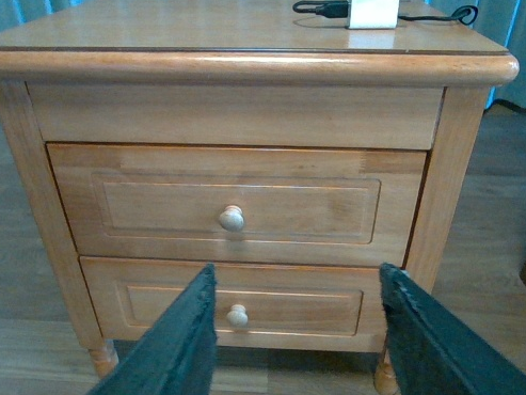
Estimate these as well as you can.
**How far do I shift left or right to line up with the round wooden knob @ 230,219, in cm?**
left: 3.5 cm

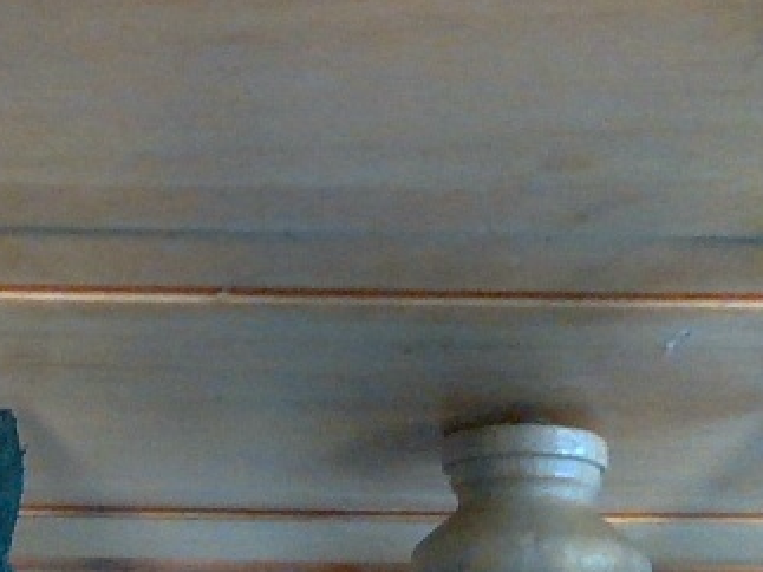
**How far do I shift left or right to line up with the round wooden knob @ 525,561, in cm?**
right: 1.4 cm

